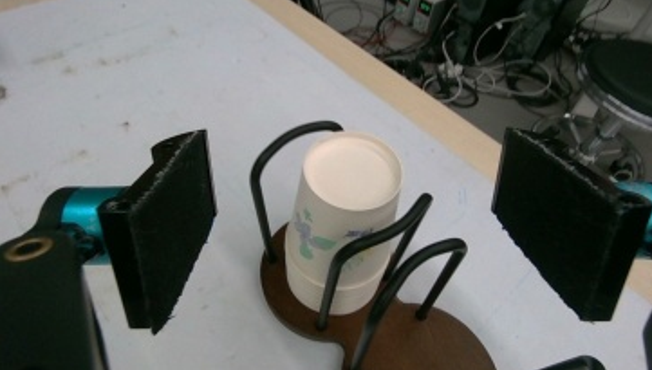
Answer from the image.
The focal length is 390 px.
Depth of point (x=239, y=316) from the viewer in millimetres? 295 millimeters
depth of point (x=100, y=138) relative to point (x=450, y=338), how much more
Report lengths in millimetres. 111 millimeters
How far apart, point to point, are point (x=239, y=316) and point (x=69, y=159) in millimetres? 234 millimeters
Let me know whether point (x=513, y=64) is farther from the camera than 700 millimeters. yes
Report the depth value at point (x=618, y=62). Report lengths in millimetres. 925 millimeters
